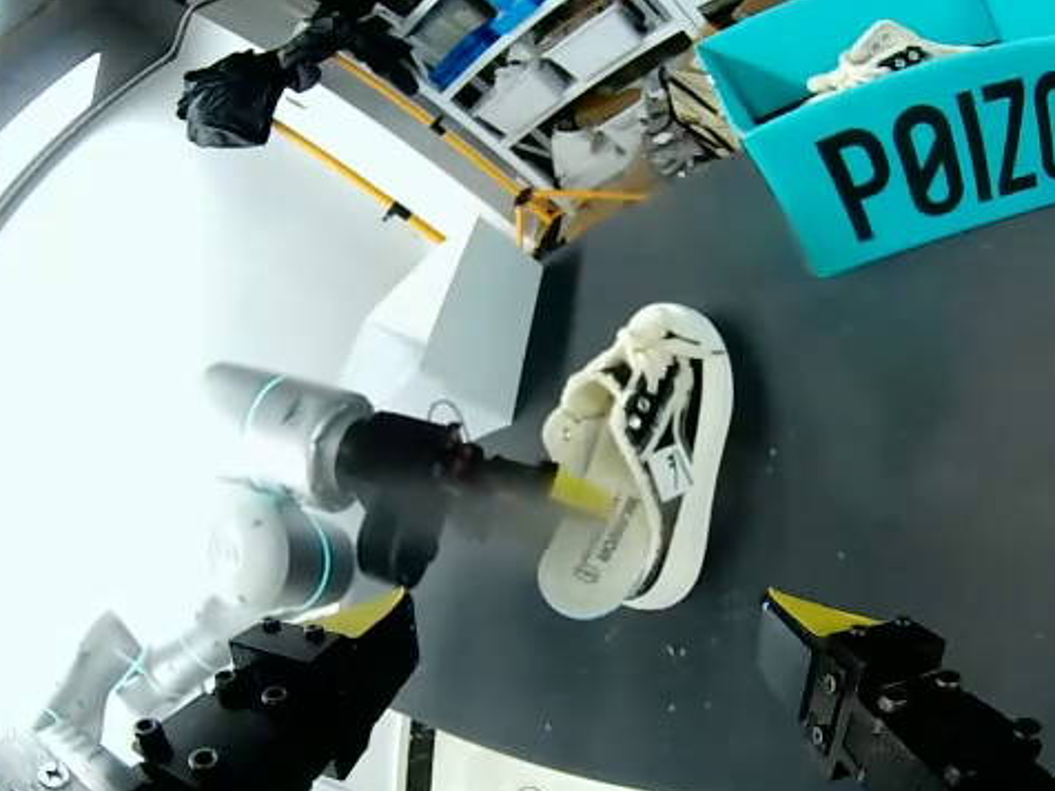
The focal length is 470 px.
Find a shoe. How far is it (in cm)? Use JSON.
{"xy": [639, 426], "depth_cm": 30.6}
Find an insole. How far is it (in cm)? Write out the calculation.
Position in the image: (595, 563)
Edges: (567, 514), (649, 552)
Size in the image = sqrt((649 - 567)^2 + (552 - 514)^2) = 90 px
True size ≈ 6.0 cm
Depth = focal length * true size / size in the image = 470 * 6.0 / 90 = 31.3 cm
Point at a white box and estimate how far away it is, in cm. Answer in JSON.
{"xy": [610, 34], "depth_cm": 146.0}
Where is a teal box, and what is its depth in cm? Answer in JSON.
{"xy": [869, 138], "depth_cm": 22.8}
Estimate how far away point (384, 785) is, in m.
1.332
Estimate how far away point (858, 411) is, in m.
0.292
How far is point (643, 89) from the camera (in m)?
1.833
